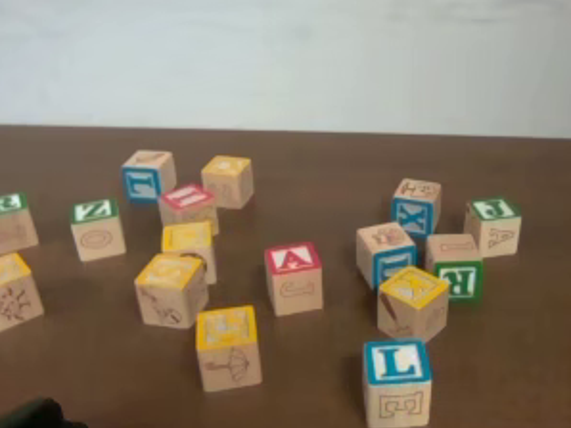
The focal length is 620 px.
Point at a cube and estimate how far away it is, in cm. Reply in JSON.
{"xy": [399, 377], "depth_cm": 29.4}
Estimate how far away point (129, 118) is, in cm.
63.3
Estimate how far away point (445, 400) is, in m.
0.323
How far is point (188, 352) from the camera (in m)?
0.350
